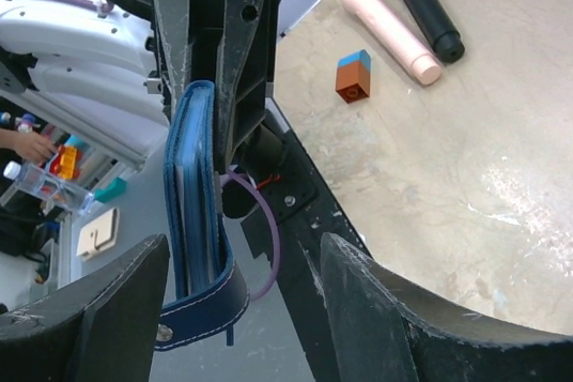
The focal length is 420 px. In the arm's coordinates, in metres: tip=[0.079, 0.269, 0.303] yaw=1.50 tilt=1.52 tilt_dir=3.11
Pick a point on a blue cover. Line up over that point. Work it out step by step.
Blue cover: pixel (212, 293)
Spot straight below the gripper: (484, 377)
Offset right in the picture ≈ -0.019 m
Offset up in the picture ≈ -0.012 m (measured in the arm's xy plane; from this camera angle, the point appears above the landing spot)
Picture right, in the arm's axes = (cos(yaw), sin(yaw)) = (cos(1.50), sin(1.50)) = (0.071, 0.997)
Picture up, in the arm's axes = (-sin(yaw), cos(yaw)) = (-0.997, 0.071)
Move = offset right × picture right + offset up × picture up = -0.019 × (0.071, 0.997) + (-0.012) × (-0.997, 0.071) = (0.011, -0.020) m
Goal = tip + move = (0.079, 0.269) + (0.011, -0.020) = (0.090, 0.249) m
Length of the move = √(0.011² + (-0.020)²) = 0.023 m
Lined up before the move (within 0.02 m)? 0.023 ≥ 0.02, so no
